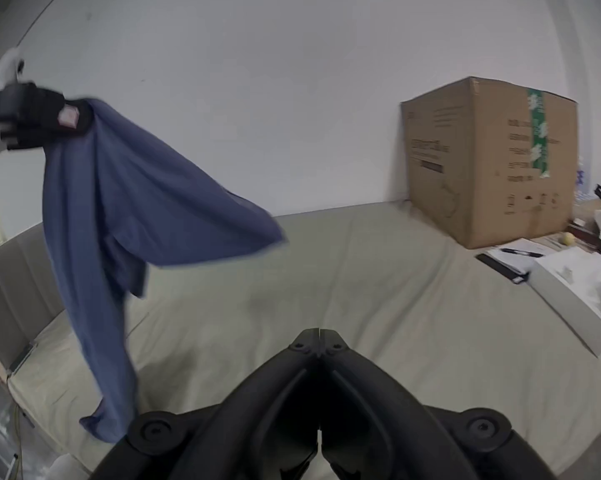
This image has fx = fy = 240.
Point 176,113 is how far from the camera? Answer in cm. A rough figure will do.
104 cm

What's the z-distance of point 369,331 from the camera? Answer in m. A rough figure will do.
0.41 m

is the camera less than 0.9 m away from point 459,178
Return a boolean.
True

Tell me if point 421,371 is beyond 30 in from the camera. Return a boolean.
False

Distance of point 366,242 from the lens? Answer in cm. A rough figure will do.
75 cm

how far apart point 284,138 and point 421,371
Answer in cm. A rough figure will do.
107 cm

